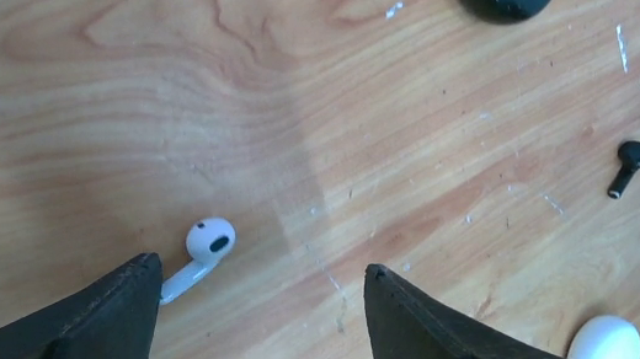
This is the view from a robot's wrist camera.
How far is the black earbud at (625, 173) from where the fingertips are? Reply in plain English. Answer: The fingertips are 238 mm from the black earbud at (625, 173).
In which lateral direction, left or right, does the white earbud at (212, 235) sit relative to the gripper? Reply in plain English. Answer: That's left.
